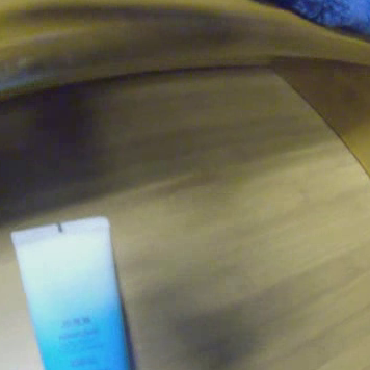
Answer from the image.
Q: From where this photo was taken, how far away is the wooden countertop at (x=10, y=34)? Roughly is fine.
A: 0.07 m
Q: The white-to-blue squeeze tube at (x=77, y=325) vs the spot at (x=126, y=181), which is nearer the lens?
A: The white-to-blue squeeze tube at (x=77, y=325)
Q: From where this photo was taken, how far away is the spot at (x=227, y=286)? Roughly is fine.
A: 0.17 m
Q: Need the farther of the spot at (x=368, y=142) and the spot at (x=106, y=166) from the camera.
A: The spot at (x=368, y=142)
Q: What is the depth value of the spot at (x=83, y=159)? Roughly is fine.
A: 0.19 m
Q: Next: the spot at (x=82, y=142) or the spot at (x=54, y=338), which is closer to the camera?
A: The spot at (x=54, y=338)
